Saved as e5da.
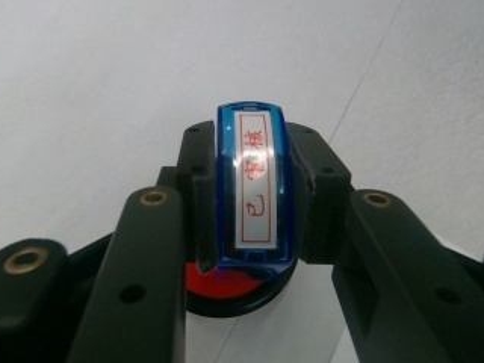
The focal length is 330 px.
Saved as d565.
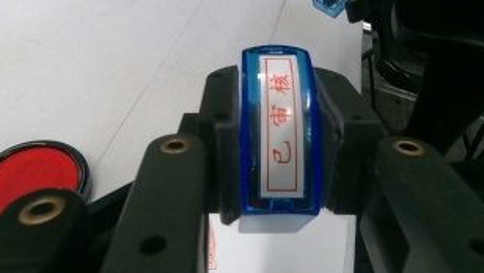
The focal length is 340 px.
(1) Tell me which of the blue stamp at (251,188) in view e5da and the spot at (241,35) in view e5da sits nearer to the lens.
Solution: The blue stamp at (251,188) in view e5da
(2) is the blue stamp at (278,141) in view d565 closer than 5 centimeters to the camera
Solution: No
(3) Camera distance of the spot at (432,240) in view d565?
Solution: 5.3 centimeters
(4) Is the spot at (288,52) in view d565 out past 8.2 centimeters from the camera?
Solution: Yes
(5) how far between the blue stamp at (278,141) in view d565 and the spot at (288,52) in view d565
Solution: 2.9 centimeters
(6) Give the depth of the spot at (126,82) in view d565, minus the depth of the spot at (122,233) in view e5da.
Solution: 24.2 centimeters
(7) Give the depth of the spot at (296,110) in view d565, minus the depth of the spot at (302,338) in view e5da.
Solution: -4.4 centimeters
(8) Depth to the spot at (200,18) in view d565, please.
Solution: 38.3 centimeters
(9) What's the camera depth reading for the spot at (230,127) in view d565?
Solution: 8.3 centimeters
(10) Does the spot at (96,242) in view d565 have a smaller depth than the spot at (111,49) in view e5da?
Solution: Yes
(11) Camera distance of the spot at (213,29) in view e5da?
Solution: 19.2 centimeters
